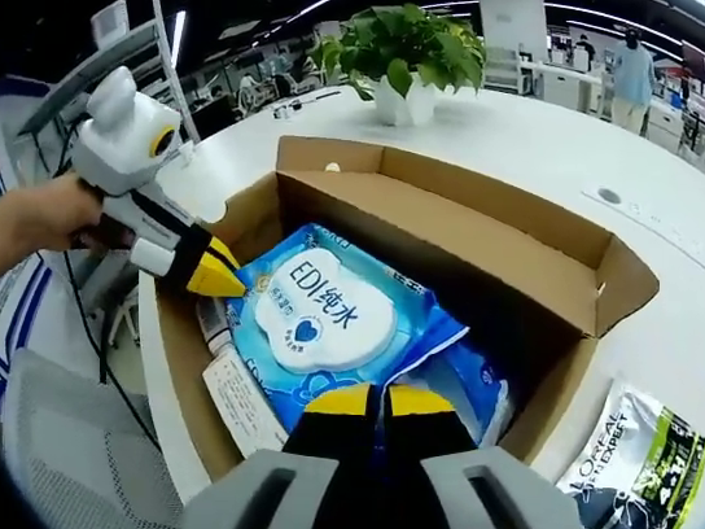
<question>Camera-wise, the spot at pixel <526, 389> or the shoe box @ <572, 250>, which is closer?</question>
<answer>The spot at pixel <526, 389>.</answer>
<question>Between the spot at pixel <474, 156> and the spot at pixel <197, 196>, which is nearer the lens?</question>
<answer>The spot at pixel <474, 156>.</answer>
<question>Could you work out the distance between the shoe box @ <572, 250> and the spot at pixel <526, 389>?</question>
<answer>15.1 cm.</answer>
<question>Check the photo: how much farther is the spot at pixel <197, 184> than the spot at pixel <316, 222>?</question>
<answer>39.6 cm.</answer>
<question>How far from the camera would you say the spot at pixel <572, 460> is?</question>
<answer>9.6 cm.</answer>
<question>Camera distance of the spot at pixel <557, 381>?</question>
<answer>7.9 cm.</answer>
